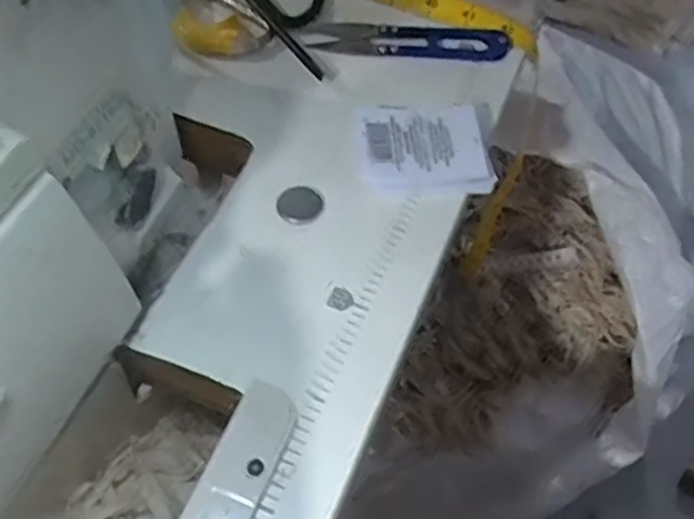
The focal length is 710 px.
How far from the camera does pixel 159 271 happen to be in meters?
0.351

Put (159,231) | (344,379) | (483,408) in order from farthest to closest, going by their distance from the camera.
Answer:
(483,408), (159,231), (344,379)

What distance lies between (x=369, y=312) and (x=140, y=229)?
0.113 m

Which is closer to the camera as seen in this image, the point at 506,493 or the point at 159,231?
the point at 159,231

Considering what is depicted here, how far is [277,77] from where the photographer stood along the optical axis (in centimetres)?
41.1

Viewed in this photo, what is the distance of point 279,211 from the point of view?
35.2cm

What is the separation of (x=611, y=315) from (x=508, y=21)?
0.378 meters

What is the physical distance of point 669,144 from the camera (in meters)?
0.815

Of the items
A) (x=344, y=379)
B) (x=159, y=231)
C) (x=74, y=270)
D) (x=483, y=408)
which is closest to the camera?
(x=74, y=270)

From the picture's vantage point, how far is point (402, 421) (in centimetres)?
73.6

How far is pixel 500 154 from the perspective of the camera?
679 millimetres

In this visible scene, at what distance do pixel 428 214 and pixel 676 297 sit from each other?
1.189ft

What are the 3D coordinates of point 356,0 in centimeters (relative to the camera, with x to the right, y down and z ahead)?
(0.6, -16.6, 45.3)

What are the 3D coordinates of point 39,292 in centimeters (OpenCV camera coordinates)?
(-10.9, 1.2, 25.1)

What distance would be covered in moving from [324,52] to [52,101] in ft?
0.663

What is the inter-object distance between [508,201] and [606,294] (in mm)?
141

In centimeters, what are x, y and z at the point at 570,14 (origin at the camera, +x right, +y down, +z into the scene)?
(53.8, -59.0, 170.4)

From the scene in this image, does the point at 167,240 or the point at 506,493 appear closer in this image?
the point at 167,240

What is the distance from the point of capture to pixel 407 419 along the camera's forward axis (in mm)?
736

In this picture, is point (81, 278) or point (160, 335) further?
point (160, 335)

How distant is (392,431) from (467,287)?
175 millimetres

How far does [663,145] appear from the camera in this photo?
810 mm

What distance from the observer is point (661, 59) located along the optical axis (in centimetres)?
156.5
